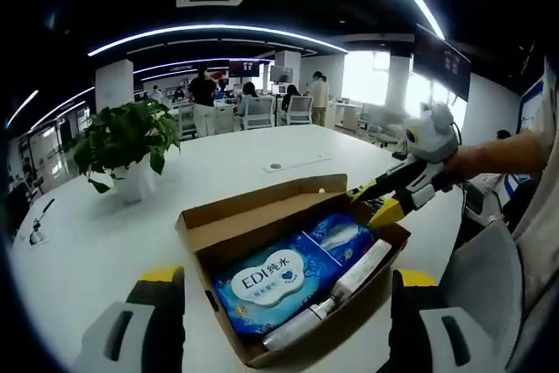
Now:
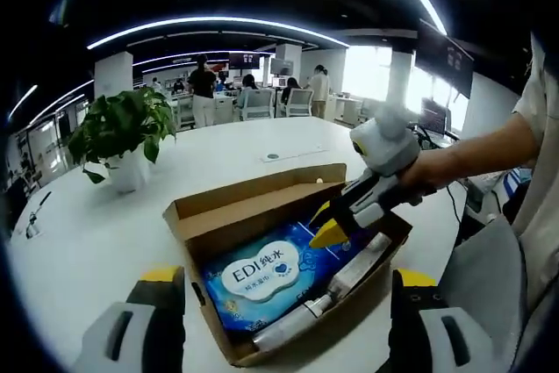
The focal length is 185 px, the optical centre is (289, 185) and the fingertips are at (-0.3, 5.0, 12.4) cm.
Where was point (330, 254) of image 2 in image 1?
[333, 261]
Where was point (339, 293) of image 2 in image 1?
[342, 297]
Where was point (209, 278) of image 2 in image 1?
[219, 286]
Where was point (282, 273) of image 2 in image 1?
[288, 280]
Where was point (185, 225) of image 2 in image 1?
[194, 235]
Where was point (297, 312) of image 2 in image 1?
[303, 315]
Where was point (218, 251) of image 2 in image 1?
[227, 260]
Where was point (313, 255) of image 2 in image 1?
[317, 263]
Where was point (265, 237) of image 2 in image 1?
[271, 246]
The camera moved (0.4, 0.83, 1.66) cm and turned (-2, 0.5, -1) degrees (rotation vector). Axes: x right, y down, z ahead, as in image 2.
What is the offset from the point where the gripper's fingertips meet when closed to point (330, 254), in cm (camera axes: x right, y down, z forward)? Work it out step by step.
Same point in image 1: (333, 261)
Lens distortion: small
Corrected for the turn = (333, 261) rotated by (2, -0.5, 1) degrees = (329, 254)
Disparity in x = 329 - 330 = -1 px, too small to triangulate
Estimated depth ≈ 24.6 cm
Right of the camera ≈ 5.7 cm
Down from the camera ≈ 9.7 cm
From the fingertips = (right, down, depth) - fingertips = (5.7, 9.7, 24.6) - (-0.3, 5.0, 12.4) = (6.0, 4.7, 12.2) cm
Between the fingers? no
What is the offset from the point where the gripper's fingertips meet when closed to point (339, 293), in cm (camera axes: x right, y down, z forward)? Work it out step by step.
Same point in image 1: (342, 297)
Lens distortion: too large to triangulate
Estimated depth ≈ 19.1 cm
Right of the camera ≈ 5.9 cm
Down from the camera ≈ 13.0 cm
From the fingertips = (right, down, depth) - fingertips = (5.9, 13.0, 19.1) - (-0.3, 5.0, 12.4) = (6.2, 8.0, 6.7) cm
Between the fingers? no
